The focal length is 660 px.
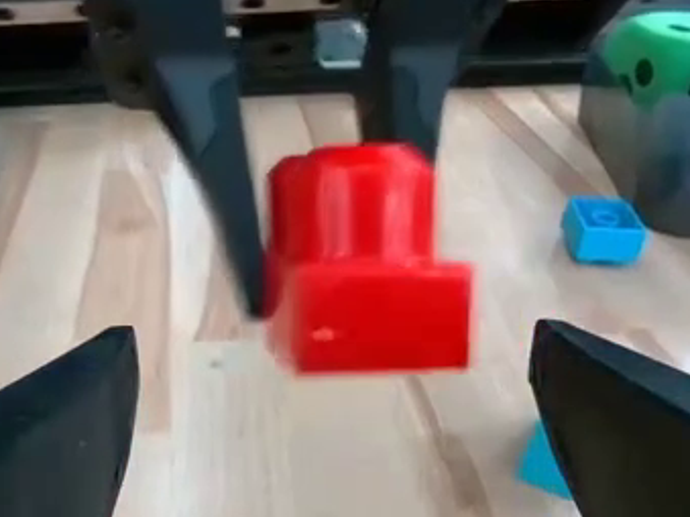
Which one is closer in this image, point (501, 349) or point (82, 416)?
point (82, 416)

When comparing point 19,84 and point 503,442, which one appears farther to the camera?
point 503,442

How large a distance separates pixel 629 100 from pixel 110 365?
0.41 metres

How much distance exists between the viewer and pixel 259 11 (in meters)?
0.16

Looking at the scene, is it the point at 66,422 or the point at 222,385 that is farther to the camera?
the point at 222,385

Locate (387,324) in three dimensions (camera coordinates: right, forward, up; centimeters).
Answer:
(0.7, 11.4, -1.1)

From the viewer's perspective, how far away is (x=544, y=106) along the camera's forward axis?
1.785 ft

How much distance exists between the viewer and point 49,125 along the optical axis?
46.5 centimetres

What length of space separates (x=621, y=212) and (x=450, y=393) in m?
0.16

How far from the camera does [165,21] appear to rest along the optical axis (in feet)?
0.44

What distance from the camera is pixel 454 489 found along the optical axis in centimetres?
24.5

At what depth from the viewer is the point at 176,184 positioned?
408mm

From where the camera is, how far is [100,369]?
86 mm

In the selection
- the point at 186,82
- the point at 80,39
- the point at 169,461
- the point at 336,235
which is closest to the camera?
the point at 336,235

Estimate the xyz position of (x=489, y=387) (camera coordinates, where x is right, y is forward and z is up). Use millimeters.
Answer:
(60, 287, -54)

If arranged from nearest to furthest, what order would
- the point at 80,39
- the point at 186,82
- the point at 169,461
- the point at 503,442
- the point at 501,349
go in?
1. the point at 186,82
2. the point at 80,39
3. the point at 169,461
4. the point at 503,442
5. the point at 501,349

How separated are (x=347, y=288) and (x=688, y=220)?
33.9 cm

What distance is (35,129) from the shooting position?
0.46 metres

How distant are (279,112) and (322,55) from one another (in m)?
0.07

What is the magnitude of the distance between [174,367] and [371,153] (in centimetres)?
19.0

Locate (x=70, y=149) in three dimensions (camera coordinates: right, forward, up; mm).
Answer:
(-188, 435, 74)

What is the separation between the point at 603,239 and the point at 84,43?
11.12 inches

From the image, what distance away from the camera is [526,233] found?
388 mm
